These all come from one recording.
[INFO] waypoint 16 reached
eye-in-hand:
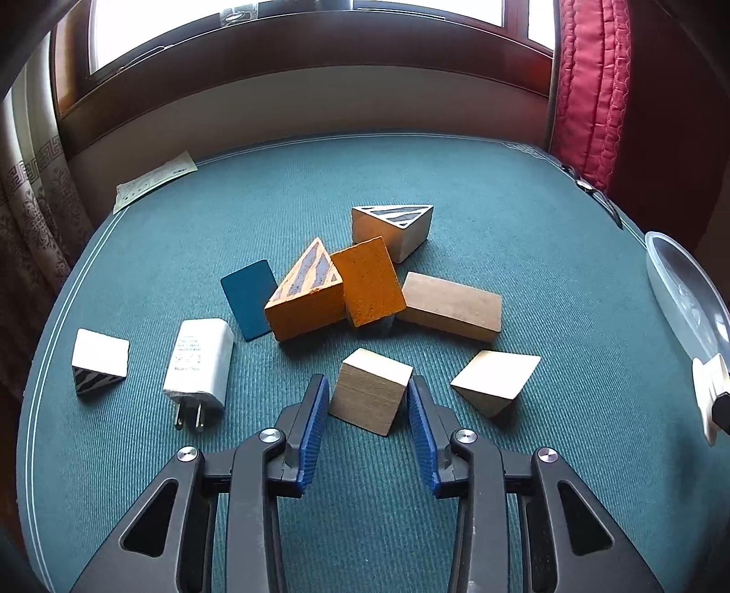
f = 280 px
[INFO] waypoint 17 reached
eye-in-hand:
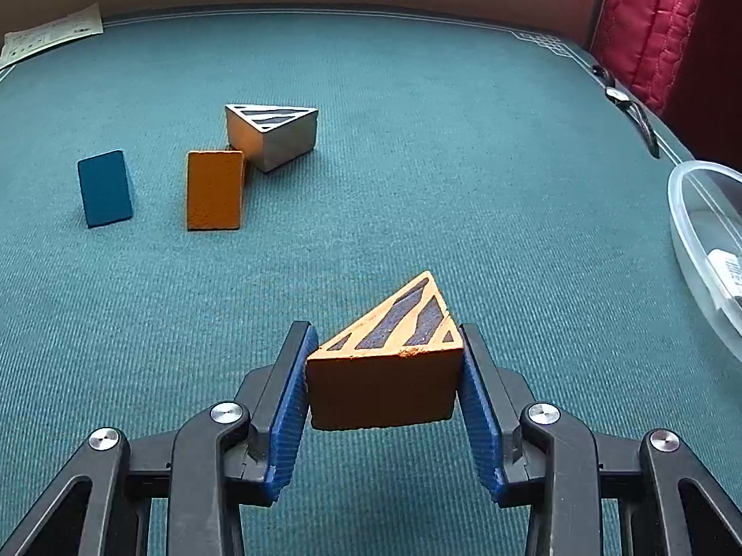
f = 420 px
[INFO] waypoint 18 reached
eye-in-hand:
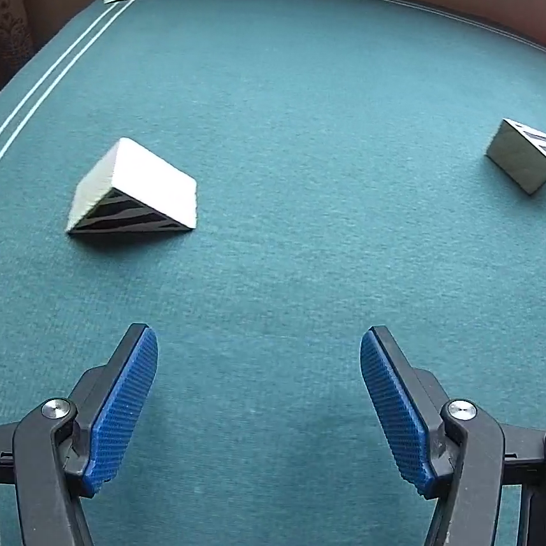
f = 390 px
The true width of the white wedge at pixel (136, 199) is 0.04 m.
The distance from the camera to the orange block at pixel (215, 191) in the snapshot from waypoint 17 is 0.21 m.
